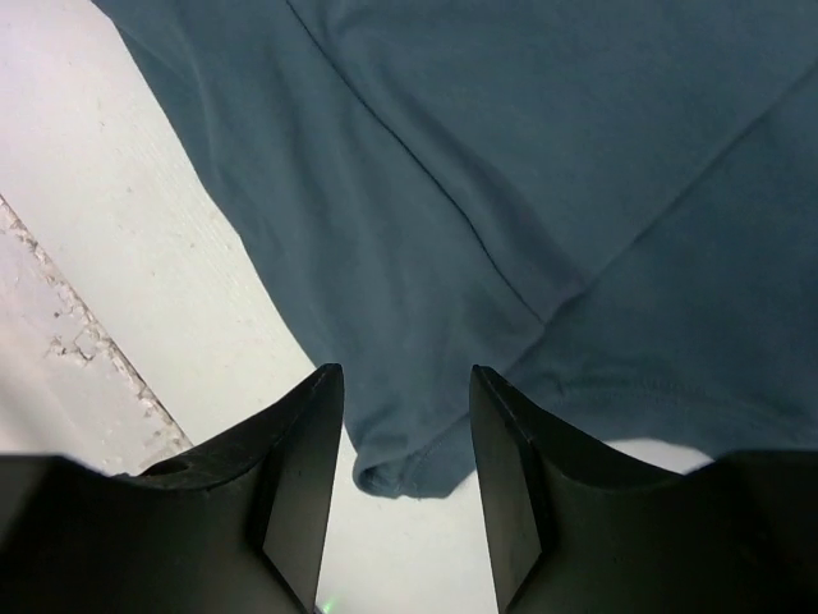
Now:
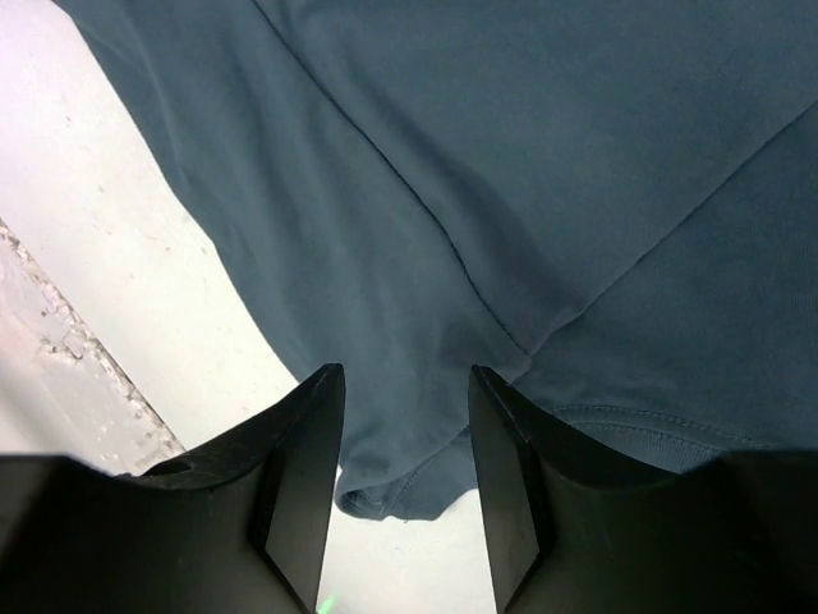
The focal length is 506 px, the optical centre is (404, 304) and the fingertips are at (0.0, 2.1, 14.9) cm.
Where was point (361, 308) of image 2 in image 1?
[384, 292]
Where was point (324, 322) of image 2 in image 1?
[348, 306]
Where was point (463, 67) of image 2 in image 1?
[483, 74]
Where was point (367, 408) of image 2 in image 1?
[384, 388]
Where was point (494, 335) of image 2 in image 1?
[511, 305]
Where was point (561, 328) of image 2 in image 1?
[569, 300]
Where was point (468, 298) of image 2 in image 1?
[487, 274]
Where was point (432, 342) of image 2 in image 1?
[451, 318]
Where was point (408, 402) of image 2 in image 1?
[425, 379]
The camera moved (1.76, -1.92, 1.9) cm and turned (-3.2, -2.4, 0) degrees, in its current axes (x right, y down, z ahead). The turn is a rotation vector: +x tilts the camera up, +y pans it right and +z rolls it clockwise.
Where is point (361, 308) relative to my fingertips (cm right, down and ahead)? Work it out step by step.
Match in image 1: (384, 292)
Lens distortion: small
Without the rotation = (384, 292) rotated by (3.2, 2.4, 0) degrees = (405, 264)
Disparity in x = 405 - 361 = 44 px
Pixels from centre = 405 - 404 = 1 px
Depth = (focal length · move right - pixels from centre · move ahead) / disparity = (506 · 1.76 - 1 · 1.9) / 44 = (890.56 - 1.9) / 44 = 888.66 / 44 = 20.2 cm
Right of the camera = (x - centre x) · depth / focal length = (361 - 404) · 20.2 / 506 = -1.7 cm
Down from the camera = (y - centre y) · depth / focal length = (308 - 304) · 20.2 / 506 = 0.2 cm
From the fingertips = (right, down, depth) - fingertips = (-1.7, 0.2, 20.2) - (0.0, 2.1, 14.9) = (-1.7, -1.9, 5.3) cm
Between the fingers? no
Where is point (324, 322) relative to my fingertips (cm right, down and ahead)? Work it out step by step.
Match in image 1: (348, 306)
Lens distortion: small
Without the rotation = (348, 306) rotated by (3.2, 2.4, 0) degrees = (369, 278)
Disparity in x = 369 - 324 = 45 px
Pixels from centre = 369 - 404 = -35 px
Depth = (focal length · move right - pixels from centre · move ahead) / disparity = (506 · 1.76 - (-35) · 1.9) / 45 = (890.56 - (-66.5)) / 45 = 957.06 / 45 = 21.3 cm
Right of the camera = (x - centre x) · depth / focal length = (324 - 404) · 21.3 / 506 = -3.4 cm
Down from the camera = (y - centre y) · depth / focal length = (322 - 304) · 21.3 / 506 = 0.8 cm
From the fingertips = (right, down, depth) - fingertips = (-3.4, 0.8, 21.3) - (0.0, 2.1, 14.9) = (-3.4, -1.3, 6.4) cm
Between the fingers? no
